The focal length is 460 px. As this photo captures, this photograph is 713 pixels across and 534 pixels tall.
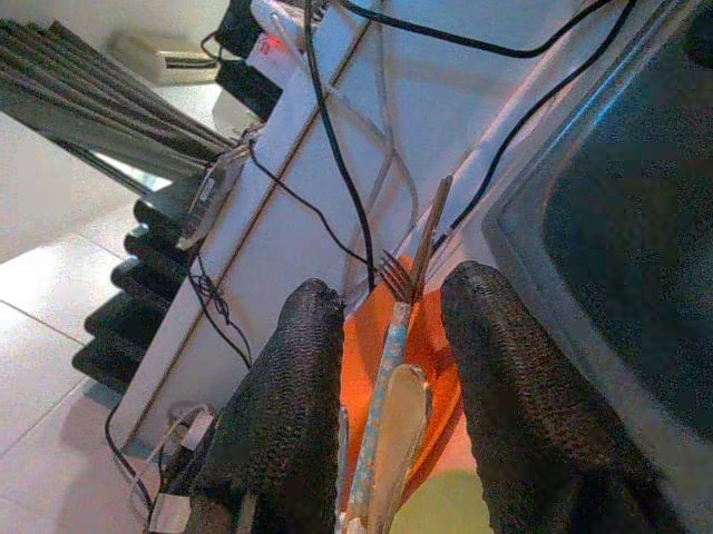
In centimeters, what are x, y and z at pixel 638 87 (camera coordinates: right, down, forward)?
(22.4, -14.4, 35.0)

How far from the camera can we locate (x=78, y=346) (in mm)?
801

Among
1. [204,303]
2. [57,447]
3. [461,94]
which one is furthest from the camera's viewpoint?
[57,447]

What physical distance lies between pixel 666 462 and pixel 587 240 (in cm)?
21.8

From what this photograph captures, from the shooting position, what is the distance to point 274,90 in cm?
50.8

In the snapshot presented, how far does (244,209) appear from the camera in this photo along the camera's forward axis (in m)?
0.51

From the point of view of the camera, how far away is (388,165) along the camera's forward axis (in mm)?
483

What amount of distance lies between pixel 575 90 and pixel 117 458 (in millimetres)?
791

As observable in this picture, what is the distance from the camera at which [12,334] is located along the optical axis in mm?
754

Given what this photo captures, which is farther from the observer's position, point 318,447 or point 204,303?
point 204,303

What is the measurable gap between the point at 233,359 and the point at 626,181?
1.677 feet

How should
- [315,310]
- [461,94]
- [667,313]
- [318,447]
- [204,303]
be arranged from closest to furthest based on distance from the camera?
[318,447], [315,310], [667,313], [461,94], [204,303]

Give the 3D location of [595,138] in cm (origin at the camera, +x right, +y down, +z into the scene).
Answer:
(19.6, -10.7, 36.4)

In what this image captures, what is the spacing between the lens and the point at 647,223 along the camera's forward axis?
1.197ft

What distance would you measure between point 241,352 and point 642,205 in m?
0.49

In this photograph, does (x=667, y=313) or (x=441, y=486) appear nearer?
(x=441, y=486)

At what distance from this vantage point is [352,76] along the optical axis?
0.46 meters

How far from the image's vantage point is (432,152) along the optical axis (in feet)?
1.57

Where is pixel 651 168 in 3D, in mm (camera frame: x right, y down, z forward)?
(242, -82, 362)

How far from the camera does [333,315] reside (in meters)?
0.09

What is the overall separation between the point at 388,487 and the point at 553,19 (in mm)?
452

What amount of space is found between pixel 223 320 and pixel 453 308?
0.54 m

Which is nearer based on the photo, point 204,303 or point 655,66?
point 655,66
